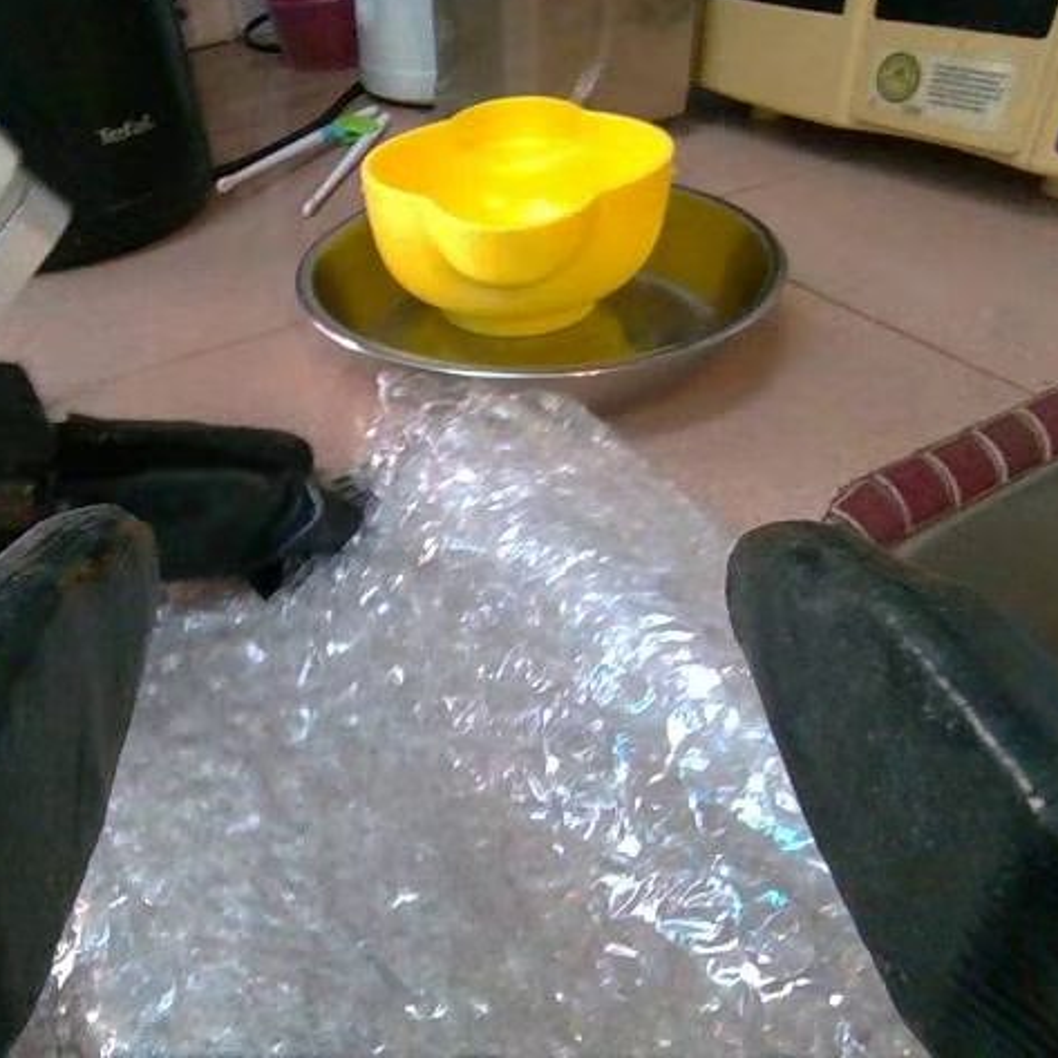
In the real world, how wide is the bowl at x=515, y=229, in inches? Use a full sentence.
The breadth of the bowl at x=515, y=229 is about 3.9 in.
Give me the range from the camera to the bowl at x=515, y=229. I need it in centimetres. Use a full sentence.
Looking through the camera, the bowl at x=515, y=229 is about 26.6 cm away.
